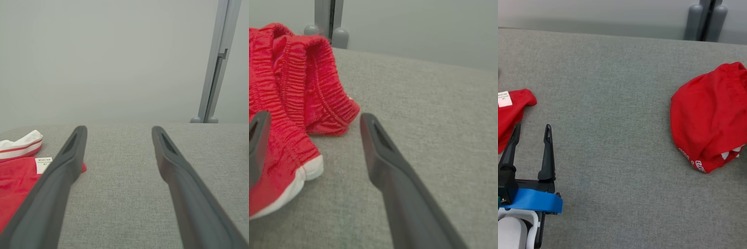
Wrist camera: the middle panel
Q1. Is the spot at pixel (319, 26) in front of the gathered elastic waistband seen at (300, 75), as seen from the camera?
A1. no

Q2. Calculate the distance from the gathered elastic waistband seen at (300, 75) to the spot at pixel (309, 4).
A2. 0.421 m

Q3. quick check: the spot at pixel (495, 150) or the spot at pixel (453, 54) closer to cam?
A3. the spot at pixel (495, 150)

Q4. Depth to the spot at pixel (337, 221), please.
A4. 0.135 m

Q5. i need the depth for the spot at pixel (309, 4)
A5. 0.474 m

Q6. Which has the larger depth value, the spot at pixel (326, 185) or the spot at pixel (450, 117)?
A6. the spot at pixel (450, 117)

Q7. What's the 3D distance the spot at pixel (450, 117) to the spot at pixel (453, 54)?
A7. 0.396 m

